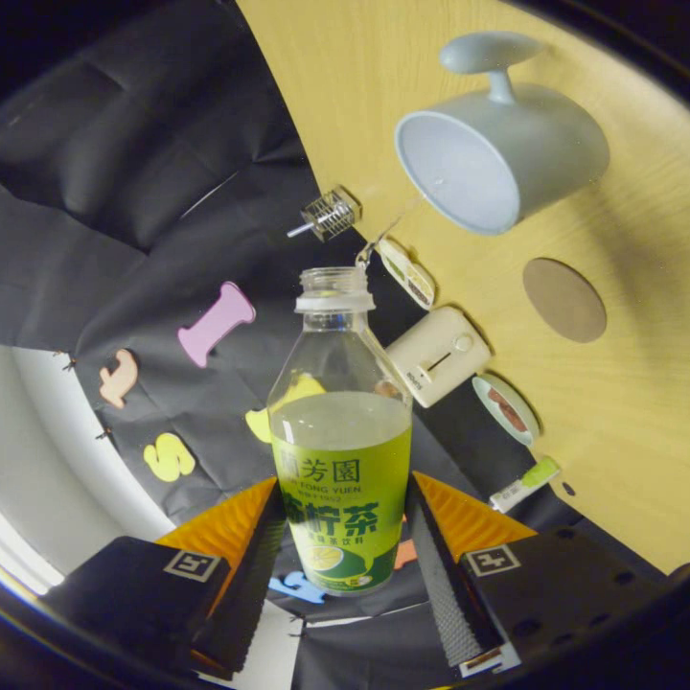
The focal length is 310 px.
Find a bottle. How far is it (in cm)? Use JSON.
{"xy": [339, 399], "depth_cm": 11.0}
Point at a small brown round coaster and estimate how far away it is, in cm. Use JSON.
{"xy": [561, 293], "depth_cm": 27.2}
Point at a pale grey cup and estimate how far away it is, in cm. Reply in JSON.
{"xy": [501, 149], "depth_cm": 9.3}
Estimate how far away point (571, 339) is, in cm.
31.0
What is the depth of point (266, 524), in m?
0.102
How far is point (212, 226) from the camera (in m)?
0.854
